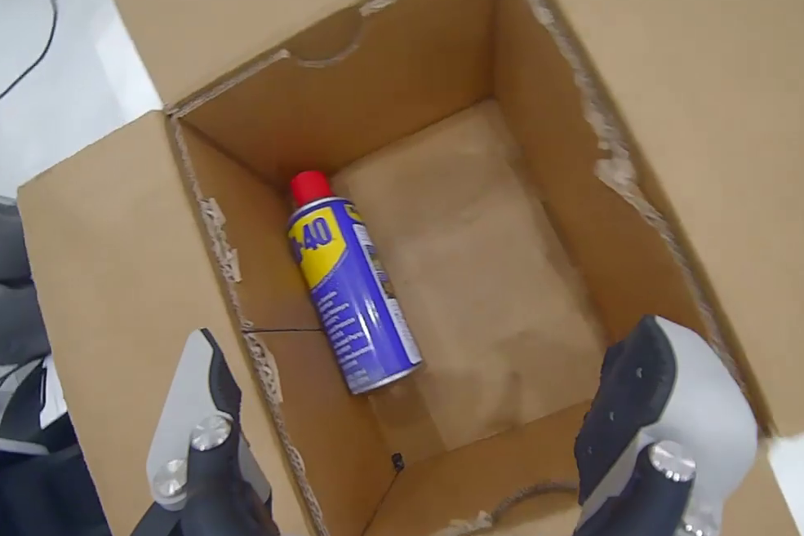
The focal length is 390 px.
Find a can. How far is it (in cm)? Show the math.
Location: (351, 297)
Endpoints: (298, 173), (389, 383)
Apparent span = √((389 - 298)² + (383 - 173)²) = 229 px
Real span ≈ 19.8 cm
Distance from the camera = focal length · real span / apparent span = 390 · 19.8 / 229 = 33.7 cm
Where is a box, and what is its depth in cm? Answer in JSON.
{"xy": [646, 101], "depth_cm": 18.7}
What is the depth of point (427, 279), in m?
0.365
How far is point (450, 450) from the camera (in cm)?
35.7
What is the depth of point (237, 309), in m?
0.225
